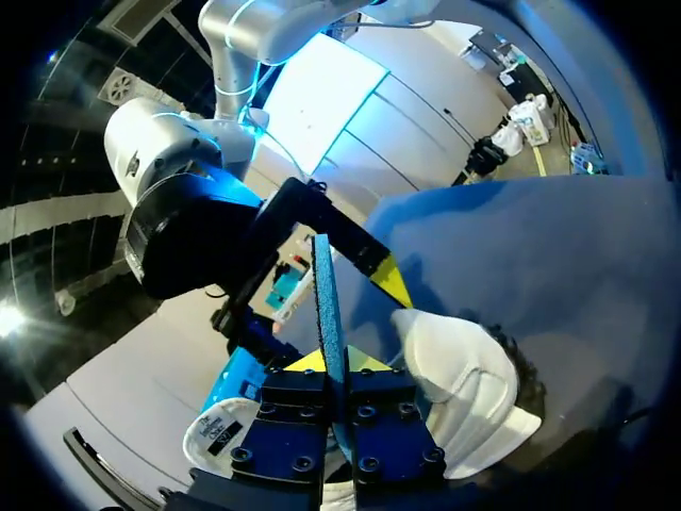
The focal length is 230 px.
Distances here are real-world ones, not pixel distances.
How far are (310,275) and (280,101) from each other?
140.1 cm

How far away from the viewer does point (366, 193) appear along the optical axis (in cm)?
205.0

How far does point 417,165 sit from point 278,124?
131.0 centimetres

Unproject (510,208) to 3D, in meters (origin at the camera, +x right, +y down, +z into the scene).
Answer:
(0.224, -0.069, 0.225)

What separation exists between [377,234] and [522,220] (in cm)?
49.6

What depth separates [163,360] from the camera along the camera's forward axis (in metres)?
1.570

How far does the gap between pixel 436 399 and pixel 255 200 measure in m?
0.154

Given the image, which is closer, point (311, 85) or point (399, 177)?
point (311, 85)

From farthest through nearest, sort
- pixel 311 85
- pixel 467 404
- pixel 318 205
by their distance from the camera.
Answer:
pixel 311 85
pixel 318 205
pixel 467 404

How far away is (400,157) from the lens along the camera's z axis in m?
1.894

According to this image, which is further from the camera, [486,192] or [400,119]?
[400,119]

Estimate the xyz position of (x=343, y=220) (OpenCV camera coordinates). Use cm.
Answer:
(0.3, -2.4, 13.2)

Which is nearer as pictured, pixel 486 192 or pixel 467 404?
pixel 467 404

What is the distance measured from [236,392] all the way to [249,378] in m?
0.071

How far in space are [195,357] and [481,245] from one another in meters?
2.618

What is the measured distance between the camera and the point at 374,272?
0.130 meters

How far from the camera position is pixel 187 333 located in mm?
2065

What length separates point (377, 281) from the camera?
0.425ft

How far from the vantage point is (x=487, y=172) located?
1.678 m

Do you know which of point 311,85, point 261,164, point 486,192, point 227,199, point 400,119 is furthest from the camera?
point 261,164

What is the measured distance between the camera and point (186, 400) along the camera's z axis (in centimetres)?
141.6

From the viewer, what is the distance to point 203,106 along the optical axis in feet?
9.617

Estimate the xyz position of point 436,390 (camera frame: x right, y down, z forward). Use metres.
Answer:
(0.039, 0.051, 0.072)
